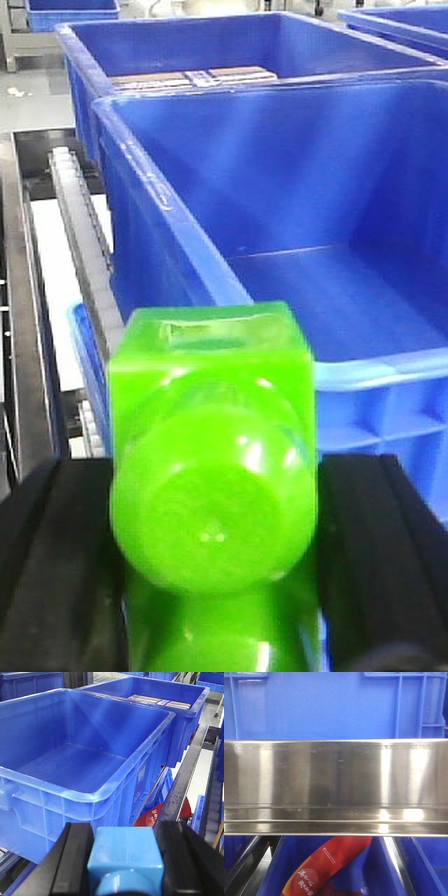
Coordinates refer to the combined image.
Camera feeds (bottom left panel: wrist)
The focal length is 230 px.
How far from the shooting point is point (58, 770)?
0.582 metres

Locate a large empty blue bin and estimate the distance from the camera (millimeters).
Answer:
(68, 732), 698 millimeters

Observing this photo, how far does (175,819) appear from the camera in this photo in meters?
0.446

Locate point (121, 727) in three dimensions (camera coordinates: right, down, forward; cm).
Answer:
(2.6, -15.6, 63.1)

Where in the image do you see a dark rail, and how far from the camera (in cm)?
(185,774), 58.4 cm

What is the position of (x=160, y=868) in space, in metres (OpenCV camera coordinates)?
(0.017, 0.030, 0.084)

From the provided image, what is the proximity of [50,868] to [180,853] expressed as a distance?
4.7 centimetres

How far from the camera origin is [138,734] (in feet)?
2.027

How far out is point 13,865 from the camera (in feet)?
1.273

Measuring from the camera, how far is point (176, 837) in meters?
0.098

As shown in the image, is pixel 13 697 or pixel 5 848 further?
pixel 13 697

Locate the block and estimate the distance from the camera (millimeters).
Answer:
[125, 851], 92 millimeters

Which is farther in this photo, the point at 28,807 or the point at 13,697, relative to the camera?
the point at 13,697

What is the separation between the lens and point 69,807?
0.262 metres

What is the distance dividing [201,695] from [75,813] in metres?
0.726

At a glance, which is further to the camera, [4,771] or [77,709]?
[77,709]

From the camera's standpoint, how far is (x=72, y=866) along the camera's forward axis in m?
0.081

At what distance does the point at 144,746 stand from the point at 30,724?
1.063ft

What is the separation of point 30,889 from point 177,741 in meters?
0.599

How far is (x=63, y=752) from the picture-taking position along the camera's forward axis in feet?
2.151
